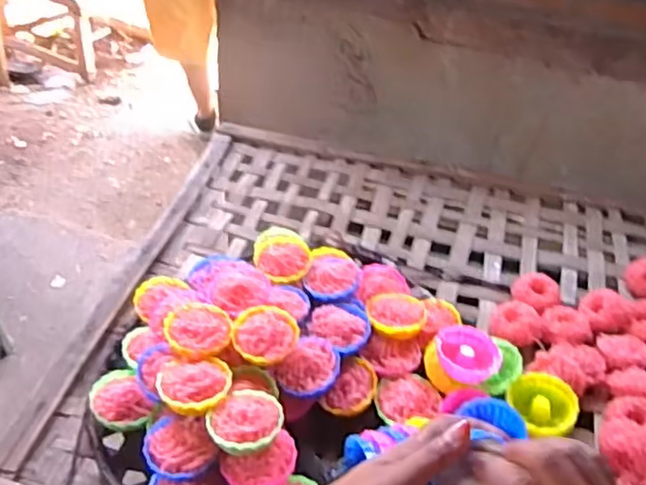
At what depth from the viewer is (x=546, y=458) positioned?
36.3cm

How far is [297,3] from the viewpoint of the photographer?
3.378 ft

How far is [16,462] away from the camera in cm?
57.6

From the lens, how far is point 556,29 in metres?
0.94

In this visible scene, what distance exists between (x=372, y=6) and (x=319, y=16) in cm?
8.6

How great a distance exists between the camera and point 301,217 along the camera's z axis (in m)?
0.84

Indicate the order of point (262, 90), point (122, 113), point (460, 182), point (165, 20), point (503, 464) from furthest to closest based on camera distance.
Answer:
point (122, 113)
point (165, 20)
point (262, 90)
point (460, 182)
point (503, 464)

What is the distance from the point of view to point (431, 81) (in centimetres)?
104.5

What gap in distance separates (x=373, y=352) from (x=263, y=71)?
63.0cm

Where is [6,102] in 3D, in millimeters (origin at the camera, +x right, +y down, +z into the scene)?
(-1119, -496, 2310)

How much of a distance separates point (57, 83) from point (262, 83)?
169.5cm

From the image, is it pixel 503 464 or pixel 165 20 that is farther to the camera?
pixel 165 20

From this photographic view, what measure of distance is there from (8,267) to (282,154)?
1.03 metres

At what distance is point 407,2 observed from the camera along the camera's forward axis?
0.99 meters

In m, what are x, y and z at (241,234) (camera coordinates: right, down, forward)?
(-0.103, -0.010, 0.821)

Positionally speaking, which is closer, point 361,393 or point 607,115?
point 361,393

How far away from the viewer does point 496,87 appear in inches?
39.93

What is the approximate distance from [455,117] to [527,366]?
1.724 feet

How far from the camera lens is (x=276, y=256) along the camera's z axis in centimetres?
70.9

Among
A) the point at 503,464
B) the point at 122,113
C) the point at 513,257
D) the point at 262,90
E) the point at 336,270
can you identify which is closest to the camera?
the point at 503,464

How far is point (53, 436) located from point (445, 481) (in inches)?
15.07

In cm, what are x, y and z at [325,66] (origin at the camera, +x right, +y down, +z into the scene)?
(0.5, -29.1, 107.8)

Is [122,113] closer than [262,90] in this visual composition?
No
